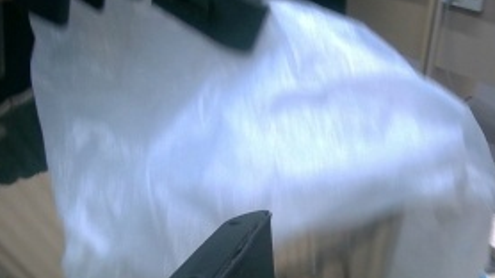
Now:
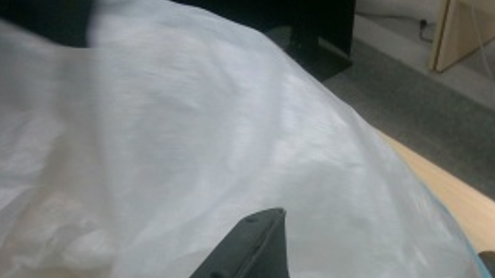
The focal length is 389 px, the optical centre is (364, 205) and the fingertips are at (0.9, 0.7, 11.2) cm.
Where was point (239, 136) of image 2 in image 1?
[318, 70]
